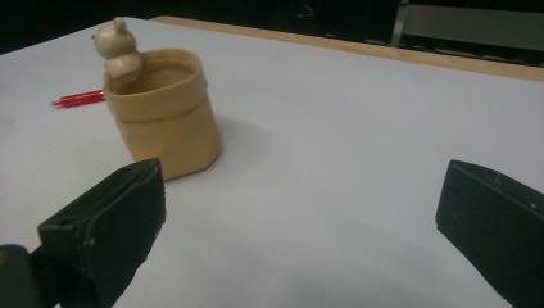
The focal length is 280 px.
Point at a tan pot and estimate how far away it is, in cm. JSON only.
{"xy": [159, 105], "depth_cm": 17.2}
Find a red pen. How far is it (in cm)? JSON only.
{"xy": [93, 96], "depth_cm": 31.4}
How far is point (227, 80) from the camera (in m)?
0.345
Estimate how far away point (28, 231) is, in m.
0.187
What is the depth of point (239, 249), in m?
0.170
